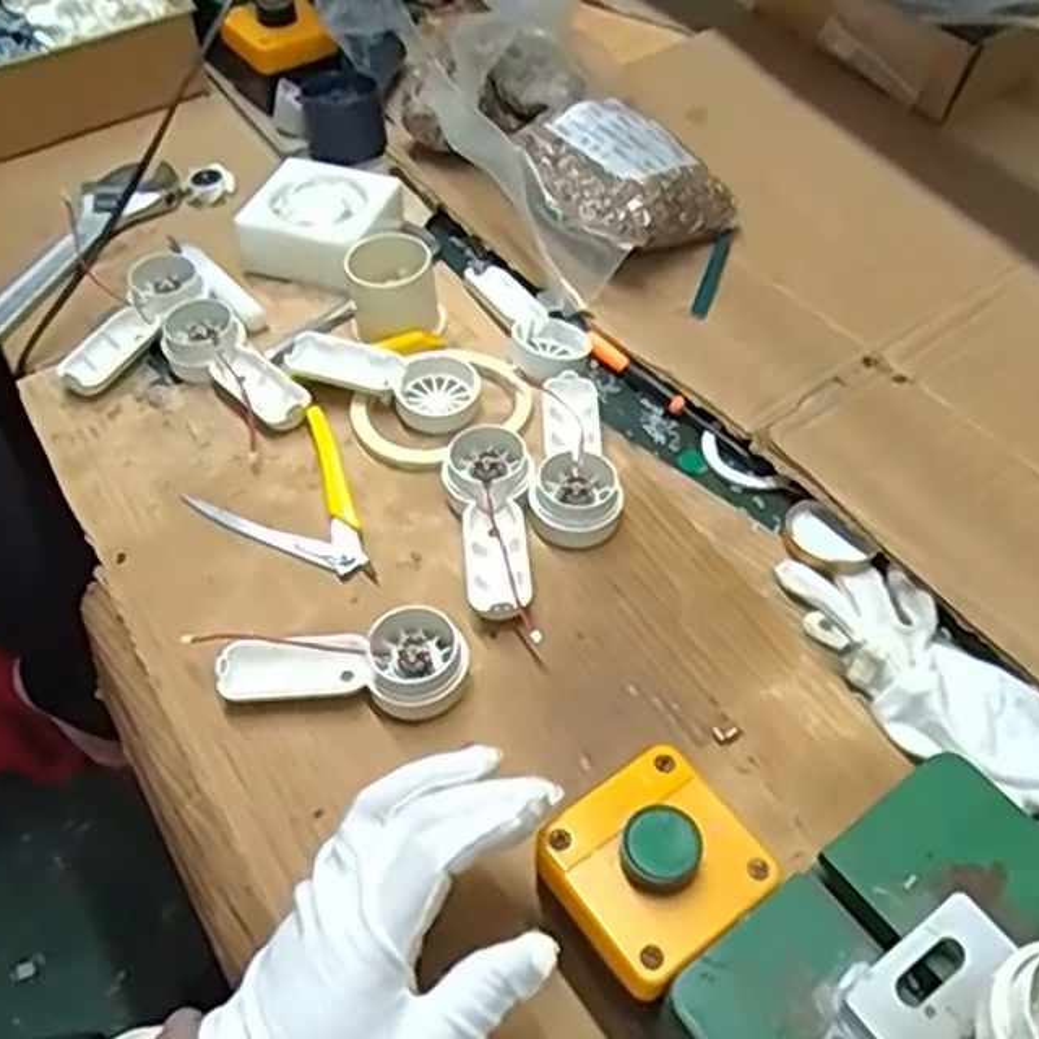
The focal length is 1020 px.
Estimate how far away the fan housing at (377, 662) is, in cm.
46.7
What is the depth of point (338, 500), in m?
0.534
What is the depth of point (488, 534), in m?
0.507
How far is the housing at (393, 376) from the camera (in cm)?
59.2
